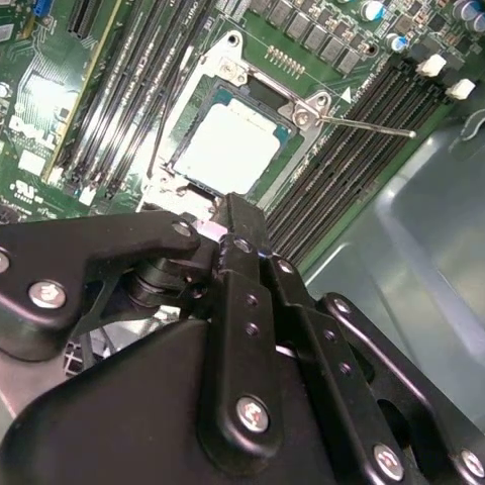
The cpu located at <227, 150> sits 22 cm from the camera.
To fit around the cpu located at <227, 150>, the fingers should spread 4 cm.
